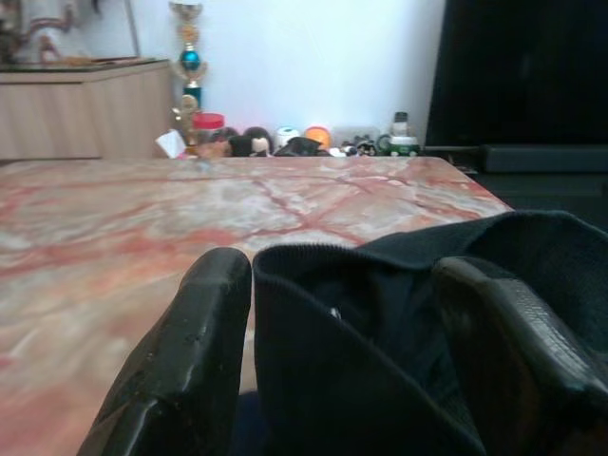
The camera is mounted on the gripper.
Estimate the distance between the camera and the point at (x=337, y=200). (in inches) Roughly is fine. 22 inches.
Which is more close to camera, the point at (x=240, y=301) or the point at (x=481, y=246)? That would be the point at (x=240, y=301).
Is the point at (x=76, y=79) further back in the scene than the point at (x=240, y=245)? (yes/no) yes
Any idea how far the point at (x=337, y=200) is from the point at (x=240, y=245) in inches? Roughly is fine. Close to 7 inches.
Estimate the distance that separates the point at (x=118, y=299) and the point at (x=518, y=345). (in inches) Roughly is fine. 14 inches
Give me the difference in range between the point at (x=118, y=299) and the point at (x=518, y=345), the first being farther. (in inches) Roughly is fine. 11 inches, approximately.
